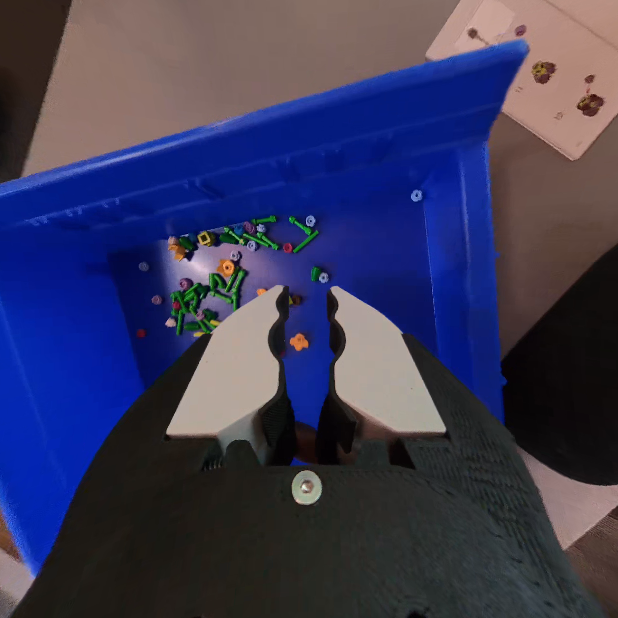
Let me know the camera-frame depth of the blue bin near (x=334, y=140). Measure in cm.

11.5 centimeters

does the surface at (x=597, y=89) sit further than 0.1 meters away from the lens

yes

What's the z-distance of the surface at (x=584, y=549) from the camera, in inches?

41.5 inches

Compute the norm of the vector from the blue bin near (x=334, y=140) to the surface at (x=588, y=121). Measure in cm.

17.8 centimeters

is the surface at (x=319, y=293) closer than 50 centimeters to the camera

yes

